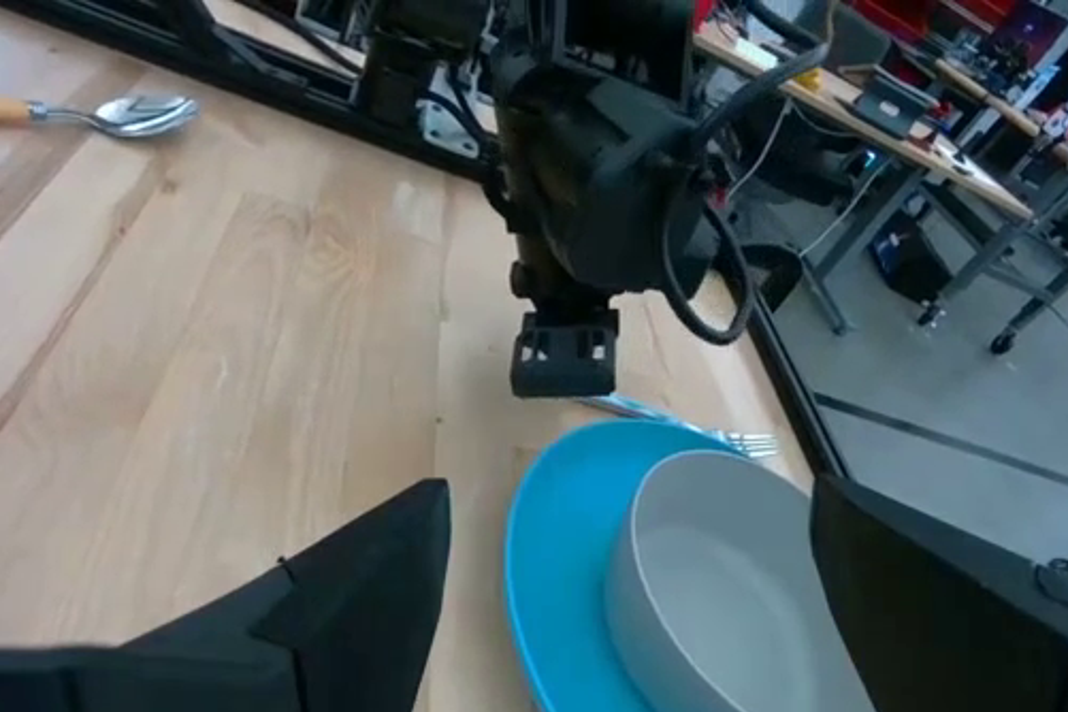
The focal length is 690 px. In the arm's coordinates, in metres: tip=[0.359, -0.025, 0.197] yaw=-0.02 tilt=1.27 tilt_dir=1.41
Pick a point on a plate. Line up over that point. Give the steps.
Plate: at (570, 508)
Spot straight below the gripper: below the image
Error right in the image ≈ 0.079 m
Error up in the image ≈ 0.174 m
Image right, in the arm's axes = (cos(yaw), sin(yaw)) = (cos(-0.02), sin(-0.02)) = (1.000, -0.020)
Image up, in the arm's axes = (-sin(yaw), cos(yaw)) = (0.020, 1.000)
Move = error right · image right + error up · image up = 0.079 · (1.000, -0.020) + 0.174 · (0.020, 1.000) = (0.082, 0.172) m
New position = tip + move = (0.359, -0.025) + (0.082, 0.172) = (0.441, 0.147) m
Length of the move = √(0.082² + 0.172²) = 0.191 m
Lined up before the move (within 0.02 m)? 0.191 ≥ 0.02, so no
